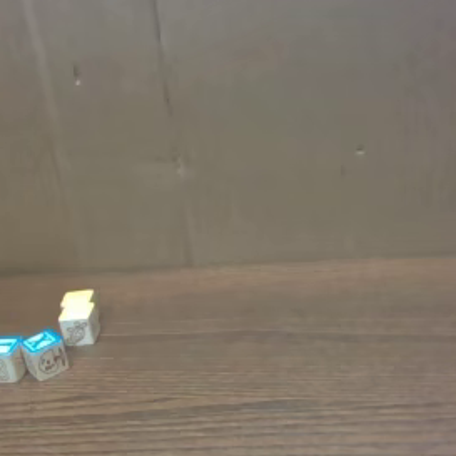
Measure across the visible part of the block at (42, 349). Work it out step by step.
Actual span ≈ 4.0 cm
Endpoints: (37, 334), (52, 377)
Span in pixels = √((52 − 37)² + (377 − 334)²) = 46 px
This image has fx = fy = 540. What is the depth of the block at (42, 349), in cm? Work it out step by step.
Depth = focal length × actual span / span in pixels = 540 × 4.0 / 46 = 47.0 cm
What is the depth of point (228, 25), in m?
0.528
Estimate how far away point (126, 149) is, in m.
0.610
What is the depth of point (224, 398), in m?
0.417
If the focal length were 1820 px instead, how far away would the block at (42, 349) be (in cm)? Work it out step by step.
Depth = focal length × actual span / span in pixels = 1820 × 4.0 / 46 = 158.3 cm
